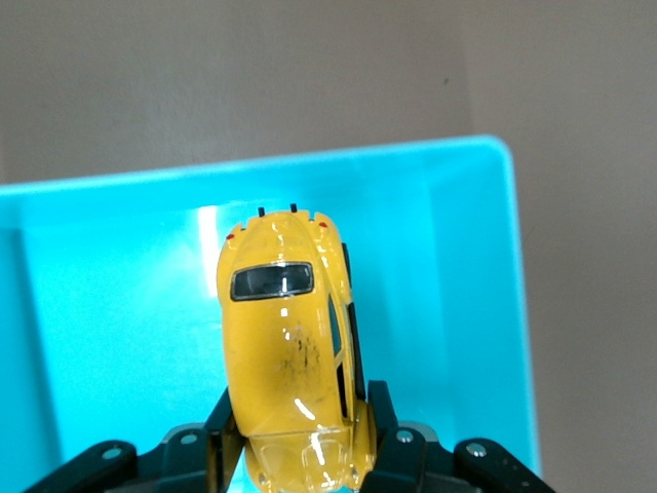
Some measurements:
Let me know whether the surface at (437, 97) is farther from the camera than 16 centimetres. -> yes
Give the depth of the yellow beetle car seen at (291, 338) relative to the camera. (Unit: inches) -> approximately 4.6 inches
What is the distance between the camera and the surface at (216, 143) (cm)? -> approximately 27.6 centimetres
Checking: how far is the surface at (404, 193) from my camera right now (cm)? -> approximately 29.3 centimetres
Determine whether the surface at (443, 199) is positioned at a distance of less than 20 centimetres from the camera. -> no
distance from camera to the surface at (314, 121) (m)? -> approximately 0.281 metres
